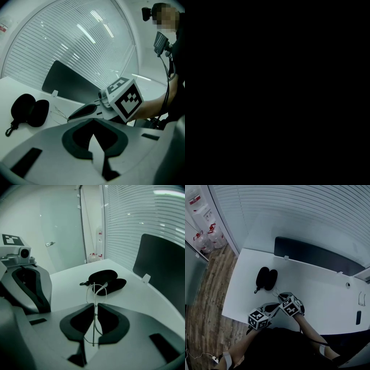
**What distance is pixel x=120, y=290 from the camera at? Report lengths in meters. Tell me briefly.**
0.23 m, roughly.

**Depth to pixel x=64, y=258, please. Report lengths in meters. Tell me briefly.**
Maybe 1.21 m.

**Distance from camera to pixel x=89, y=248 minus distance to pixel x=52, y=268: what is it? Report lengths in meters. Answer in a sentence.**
I'd say 0.28 m.

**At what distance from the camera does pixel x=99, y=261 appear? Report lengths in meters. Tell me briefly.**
0.50 m or so.

